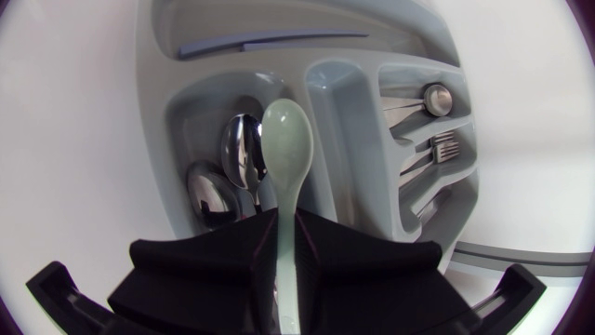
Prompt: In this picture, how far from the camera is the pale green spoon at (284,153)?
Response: Roughly 9.0cm from the viewpoint.

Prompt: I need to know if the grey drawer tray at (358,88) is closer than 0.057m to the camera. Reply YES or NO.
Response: NO

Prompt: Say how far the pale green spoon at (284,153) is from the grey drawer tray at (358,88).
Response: Around 6.3cm.

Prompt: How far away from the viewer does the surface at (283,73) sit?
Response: Approximately 9.2cm.

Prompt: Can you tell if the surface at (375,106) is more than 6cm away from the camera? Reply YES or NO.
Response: YES

